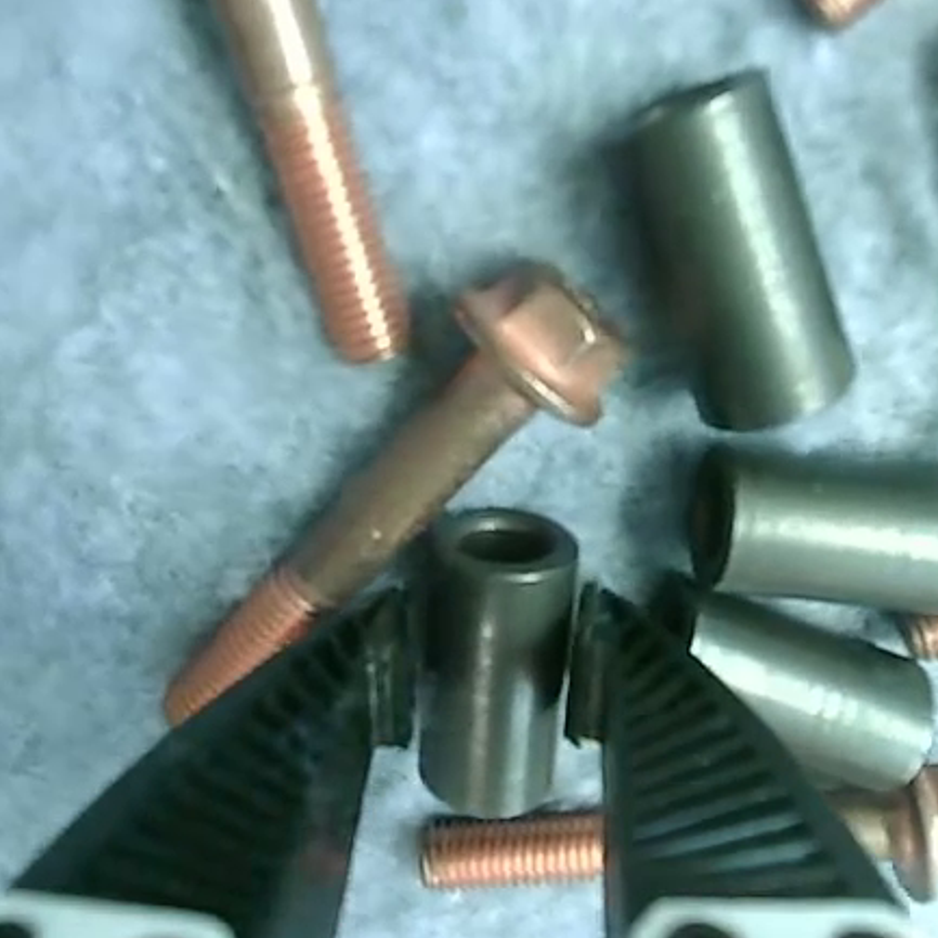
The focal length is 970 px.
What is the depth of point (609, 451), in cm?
12.0
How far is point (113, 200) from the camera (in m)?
0.107
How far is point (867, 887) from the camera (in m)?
0.080
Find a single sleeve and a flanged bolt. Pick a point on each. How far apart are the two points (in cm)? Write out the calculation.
Single sleeve: at (501, 731), depth ≈ 11.4 cm
Flanged bolt: at (460, 440), depth ≈ 10.7 cm
Difference in the image plane ≈ 3.4 cm
Depth difference = 11.4 - 10.7 = 0.7 cm
Distance = √(difference in the image plane² + depth difference²) = √(3.4² + 0.7²) = 3.5 cm
